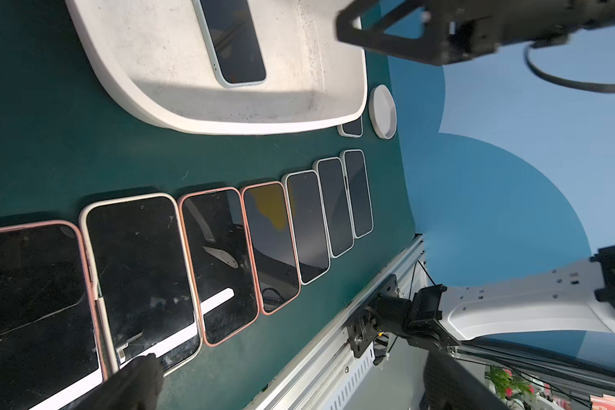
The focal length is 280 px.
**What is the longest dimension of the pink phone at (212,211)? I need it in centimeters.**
That's around 14.9 cm.

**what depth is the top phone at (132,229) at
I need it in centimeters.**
That's 23.5 cm.

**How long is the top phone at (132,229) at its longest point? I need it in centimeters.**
Best guess, 13.5 cm.

